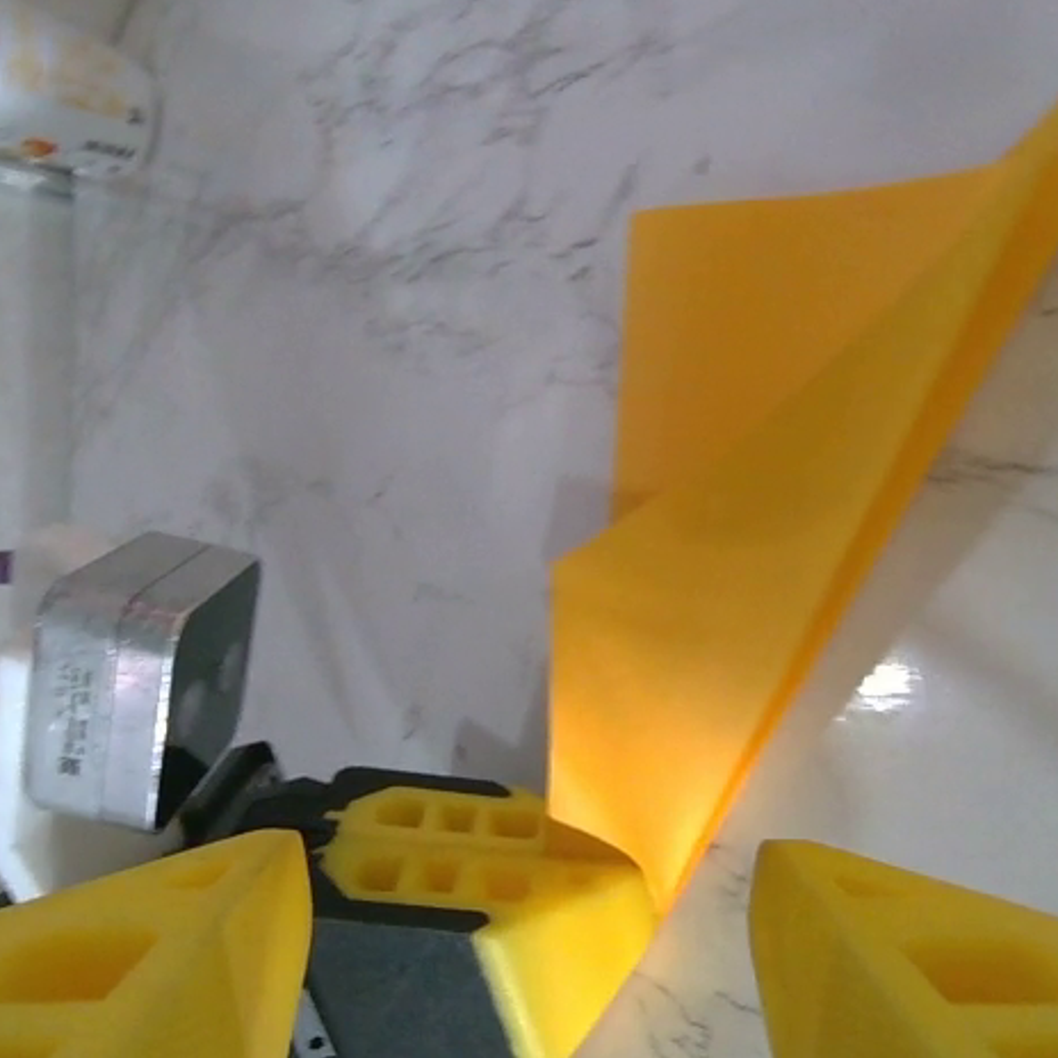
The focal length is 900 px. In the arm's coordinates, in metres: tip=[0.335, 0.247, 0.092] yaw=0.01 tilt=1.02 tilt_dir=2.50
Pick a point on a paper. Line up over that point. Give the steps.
Paper: pixel (812, 340)
Spot straight below the gripper: (927, 801)
Offset right in the image ≈ -0.016 m
Offset up in the image ≈ 0.078 m
Image right, in the arm's axes = (cos(yaw), sin(yaw)) = (cos(0.01), sin(0.01)) = (1.000, 0.010)
Image up, in the arm's axes = (-sin(yaw), cos(yaw)) = (-0.010, 1.000)
Move = offset right × image right + offset up × image up = -0.016 × (1.000, 0.010) + 0.078 × (-0.010, 1.000) = (-0.017, 0.078) m
Target = tip + move = (0.335, 0.247) + (-0.017, 0.078) = (0.318, 0.325) m
Distance to move = √((-0.017)² + 0.078²) = 0.080 m
Lined up before moving (within 0.02 m)? 0.080 ≥ 0.02, so no
